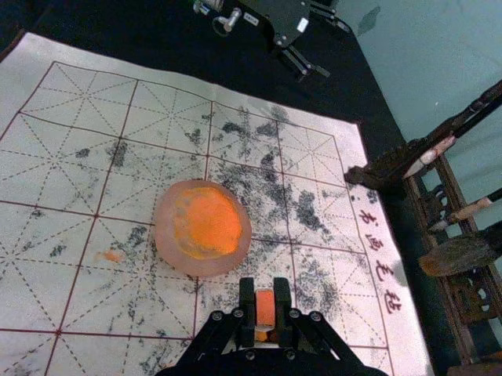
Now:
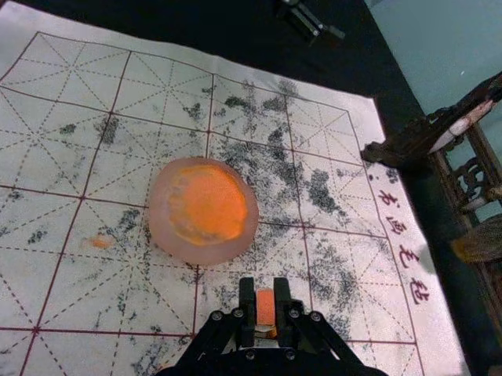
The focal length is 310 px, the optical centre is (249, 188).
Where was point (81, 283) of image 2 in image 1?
[97, 292]
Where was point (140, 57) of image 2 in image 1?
[146, 85]
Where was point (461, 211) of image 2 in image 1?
[429, 231]
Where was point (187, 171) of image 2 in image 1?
[188, 193]
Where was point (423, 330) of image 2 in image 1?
[395, 336]
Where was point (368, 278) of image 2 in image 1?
[347, 290]
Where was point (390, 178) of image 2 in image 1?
[370, 199]
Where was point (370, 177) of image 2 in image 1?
[352, 198]
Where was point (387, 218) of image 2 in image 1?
[366, 236]
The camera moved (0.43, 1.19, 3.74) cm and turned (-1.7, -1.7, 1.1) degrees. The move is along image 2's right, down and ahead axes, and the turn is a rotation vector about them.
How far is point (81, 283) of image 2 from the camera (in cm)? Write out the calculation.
Same point in image 1: (97, 292)
Lens distortion: small
Without the rotation = (97, 292) rotated by (1.7, 1.7, -1.1) degrees = (111, 283)
Parallax in x = 111 - 81 = 30 px
Pixels from centre = 111 - 249 = -138 px
Depth = (focal length * move right - pixels from centre * move ahead) / parallax = (310 * 0.43 - (-138) * 3.74) / 30 = (133.3 - (-516.12)) / 30 = 649.42 / 30 = 21.6 cm
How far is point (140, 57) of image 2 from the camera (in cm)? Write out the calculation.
Same point in image 1: (146, 85)
Lens distortion: small
Without the rotation = (146, 85) rotated by (1.7, 1.7, -1.1) degrees = (153, 78)
Parallax in y = 78 - 57 = 21 px
Pixels from centre = 78 - 188 = -110 px
Depth = (focal length * move down - pixels from centre * move ahead) / parallax = (310 * 1.19 - (-110) * 3.74) / 21 = (368.9 - (-411.4)) / 21 = 780.3 / 21 = 37.2 cm
